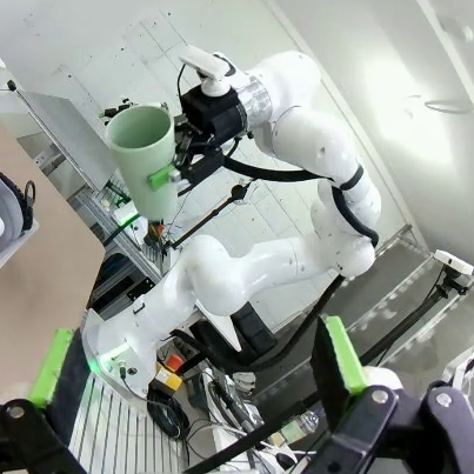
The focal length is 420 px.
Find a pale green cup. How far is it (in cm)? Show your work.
Position in the image: (141, 132)
Opposite edges: (117, 165), (170, 161)
Apparent size = sqrt((170 - 117)^2 + (165 - 161)^2) = 53 px
Real size ≈ 6.4 cm
Distance = focal length * real size / apparent size = 420 * 6.4 / 53 = 50.7 cm
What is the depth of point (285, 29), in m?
3.465
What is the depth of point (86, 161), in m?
2.188
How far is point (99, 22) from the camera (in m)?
3.506
